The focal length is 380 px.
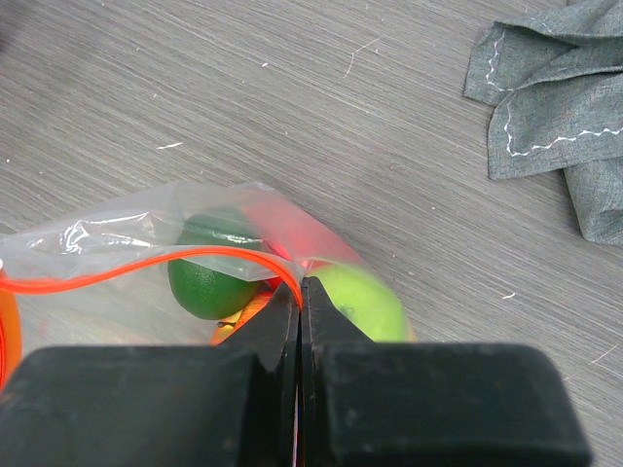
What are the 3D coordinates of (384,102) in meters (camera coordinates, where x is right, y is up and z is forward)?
(0.075, 0.130, 0.367)

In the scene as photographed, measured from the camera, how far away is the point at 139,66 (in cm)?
38.0

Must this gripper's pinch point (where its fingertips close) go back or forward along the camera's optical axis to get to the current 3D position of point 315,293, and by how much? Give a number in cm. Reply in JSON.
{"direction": "back", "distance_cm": 2.9}

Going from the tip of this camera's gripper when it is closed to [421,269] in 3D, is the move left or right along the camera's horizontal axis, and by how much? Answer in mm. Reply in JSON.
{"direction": "right", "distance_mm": 105}

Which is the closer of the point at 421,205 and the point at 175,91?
the point at 421,205

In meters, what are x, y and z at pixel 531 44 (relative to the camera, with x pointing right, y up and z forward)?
(0.217, 0.187, 0.364)

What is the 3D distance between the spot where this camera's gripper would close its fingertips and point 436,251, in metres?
0.227

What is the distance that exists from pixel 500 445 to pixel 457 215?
34.3 centimetres

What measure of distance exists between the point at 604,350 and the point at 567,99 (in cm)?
21.8

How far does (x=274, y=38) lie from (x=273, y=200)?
169mm

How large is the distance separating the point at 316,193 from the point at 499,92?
20.0 centimetres

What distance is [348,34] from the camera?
38.0 centimetres

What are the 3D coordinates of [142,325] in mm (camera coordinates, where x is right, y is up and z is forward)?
(-146, -78, 338)

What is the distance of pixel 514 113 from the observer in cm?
35.5

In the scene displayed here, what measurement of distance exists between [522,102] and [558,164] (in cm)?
7.2

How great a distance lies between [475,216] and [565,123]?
0.344ft

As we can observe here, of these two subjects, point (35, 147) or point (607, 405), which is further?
point (35, 147)

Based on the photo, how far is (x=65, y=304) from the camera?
343 mm

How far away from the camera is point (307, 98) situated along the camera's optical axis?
370 millimetres

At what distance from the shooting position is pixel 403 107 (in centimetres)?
36.6

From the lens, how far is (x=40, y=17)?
0.393m

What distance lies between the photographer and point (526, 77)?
1.191 feet

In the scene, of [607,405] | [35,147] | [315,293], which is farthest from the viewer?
[35,147]

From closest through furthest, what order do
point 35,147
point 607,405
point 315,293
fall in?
1. point 315,293
2. point 607,405
3. point 35,147

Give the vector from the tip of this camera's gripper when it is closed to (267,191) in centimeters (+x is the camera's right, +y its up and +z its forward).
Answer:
(-3.4, 6.1, 20.6)

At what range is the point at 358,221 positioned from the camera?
0.349m

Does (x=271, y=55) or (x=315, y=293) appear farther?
(x=271, y=55)
